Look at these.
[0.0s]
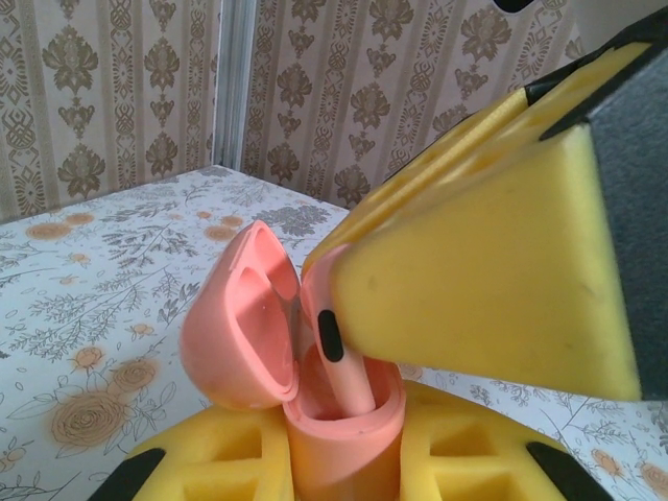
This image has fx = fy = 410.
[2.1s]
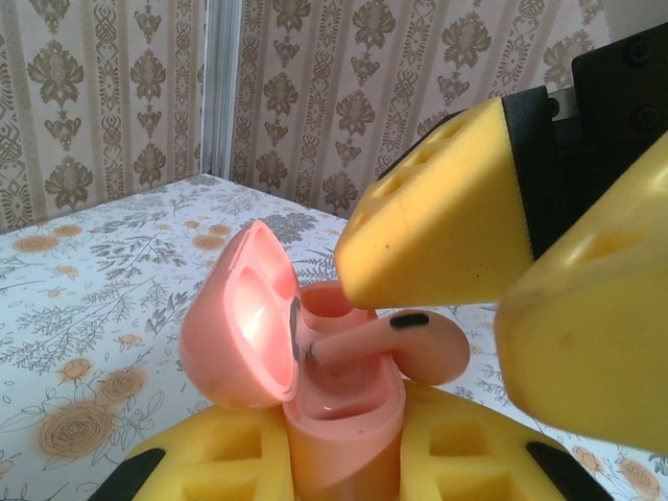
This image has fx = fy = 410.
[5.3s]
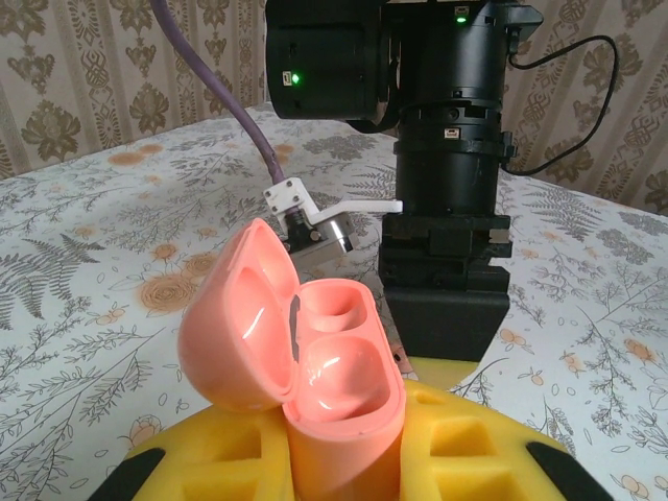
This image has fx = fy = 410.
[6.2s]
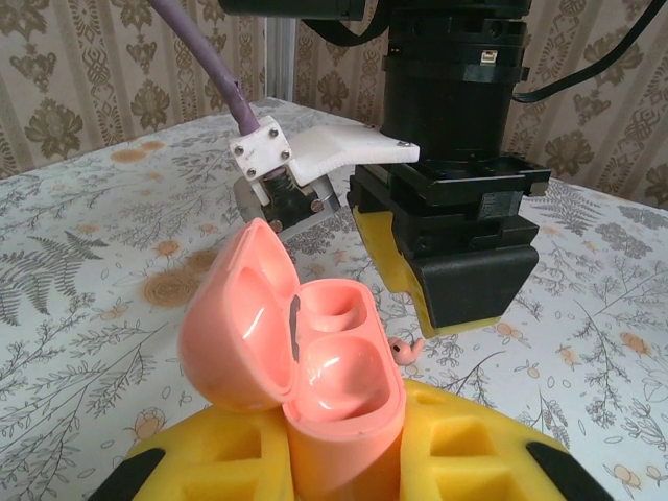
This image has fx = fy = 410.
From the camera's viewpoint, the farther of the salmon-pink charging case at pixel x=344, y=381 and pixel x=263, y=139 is pixel x=263, y=139.
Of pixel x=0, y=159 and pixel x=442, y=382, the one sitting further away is pixel x=0, y=159.
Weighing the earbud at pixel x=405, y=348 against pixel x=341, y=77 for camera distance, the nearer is the earbud at pixel x=405, y=348.
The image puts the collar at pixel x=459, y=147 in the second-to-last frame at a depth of 0.204 m.
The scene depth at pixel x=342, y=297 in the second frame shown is 0.107 m.
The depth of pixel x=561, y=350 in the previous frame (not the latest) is 0.311 m.
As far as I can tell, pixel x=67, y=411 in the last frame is 0.231 m from the camera.
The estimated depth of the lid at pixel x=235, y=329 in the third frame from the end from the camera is 0.058 m.
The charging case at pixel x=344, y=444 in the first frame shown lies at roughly 0.061 m from the camera.
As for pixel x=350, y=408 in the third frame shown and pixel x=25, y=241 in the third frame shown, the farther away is pixel x=25, y=241 in the third frame shown.
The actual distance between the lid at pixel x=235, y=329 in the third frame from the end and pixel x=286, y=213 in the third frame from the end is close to 0.596 m.
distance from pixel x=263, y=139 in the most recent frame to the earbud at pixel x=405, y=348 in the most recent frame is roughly 0.185 m
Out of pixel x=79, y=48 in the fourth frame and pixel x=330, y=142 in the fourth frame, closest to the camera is pixel x=330, y=142 in the fourth frame.
